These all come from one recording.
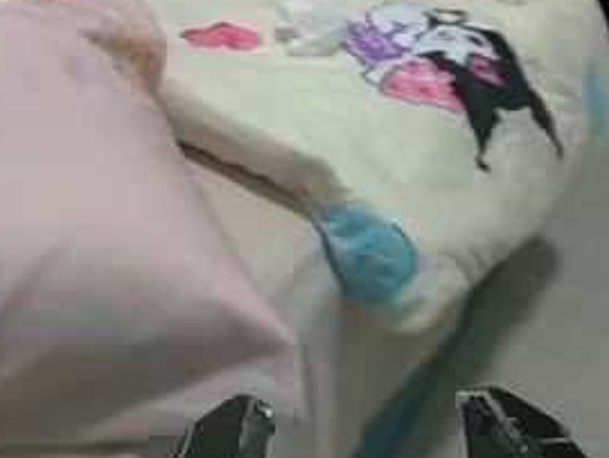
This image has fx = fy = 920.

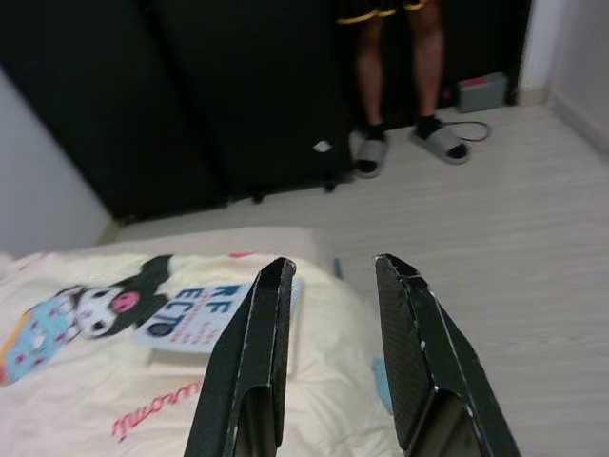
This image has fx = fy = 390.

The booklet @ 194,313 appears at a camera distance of 556 mm.
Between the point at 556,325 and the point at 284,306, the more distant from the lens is the point at 556,325.
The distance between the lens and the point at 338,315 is 585 mm.
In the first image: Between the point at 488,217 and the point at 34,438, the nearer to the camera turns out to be the point at 34,438.
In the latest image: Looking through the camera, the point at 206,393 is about 68 mm away.
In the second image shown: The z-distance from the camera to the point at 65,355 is 565 mm.
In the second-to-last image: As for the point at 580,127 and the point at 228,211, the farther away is the point at 580,127.
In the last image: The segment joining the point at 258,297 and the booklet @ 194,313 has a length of 504 mm.
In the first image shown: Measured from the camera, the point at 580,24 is 1096 mm away.
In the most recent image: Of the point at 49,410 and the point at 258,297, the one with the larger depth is the point at 49,410.
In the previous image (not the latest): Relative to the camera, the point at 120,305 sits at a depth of 497 mm.
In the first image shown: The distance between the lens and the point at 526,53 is 988 mm.
